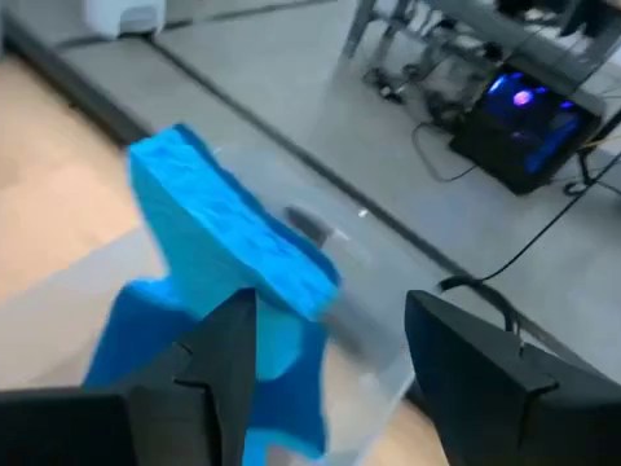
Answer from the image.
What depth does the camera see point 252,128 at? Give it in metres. 1.800 m
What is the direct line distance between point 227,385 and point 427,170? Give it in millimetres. 2024 mm
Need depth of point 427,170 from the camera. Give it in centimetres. 198.6 cm
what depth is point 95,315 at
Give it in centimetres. 22.3 cm
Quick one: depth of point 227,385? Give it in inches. 2.7 in
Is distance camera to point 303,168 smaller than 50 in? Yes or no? No
